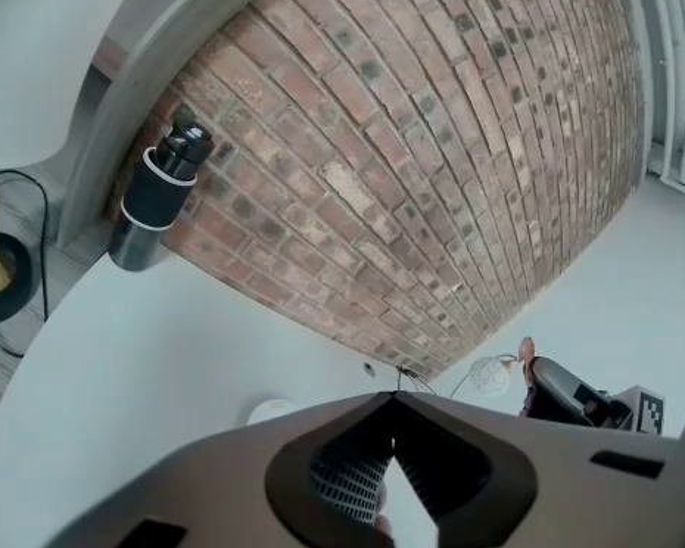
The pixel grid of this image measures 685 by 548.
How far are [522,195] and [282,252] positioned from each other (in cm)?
69.8

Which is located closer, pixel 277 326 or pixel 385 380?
pixel 277 326

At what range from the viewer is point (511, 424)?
0.176 feet

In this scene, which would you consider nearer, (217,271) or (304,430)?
(304,430)

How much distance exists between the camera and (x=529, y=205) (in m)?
0.545

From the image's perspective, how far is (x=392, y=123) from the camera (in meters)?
0.387

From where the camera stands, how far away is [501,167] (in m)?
0.464

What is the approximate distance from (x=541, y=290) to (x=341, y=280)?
1033mm

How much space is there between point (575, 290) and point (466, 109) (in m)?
1.059

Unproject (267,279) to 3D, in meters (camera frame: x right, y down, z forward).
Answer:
(-0.179, 0.011, 0.534)

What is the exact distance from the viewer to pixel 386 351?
0.797m

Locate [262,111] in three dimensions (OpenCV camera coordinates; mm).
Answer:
(-149, -282, 346)

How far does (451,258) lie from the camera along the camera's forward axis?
60.7 cm

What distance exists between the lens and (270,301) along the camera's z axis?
0.570 m

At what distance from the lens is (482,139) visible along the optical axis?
16.52 inches

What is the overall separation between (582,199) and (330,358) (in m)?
1.149

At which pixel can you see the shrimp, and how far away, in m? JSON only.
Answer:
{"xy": [526, 355], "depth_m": 0.201}

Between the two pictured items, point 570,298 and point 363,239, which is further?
point 570,298
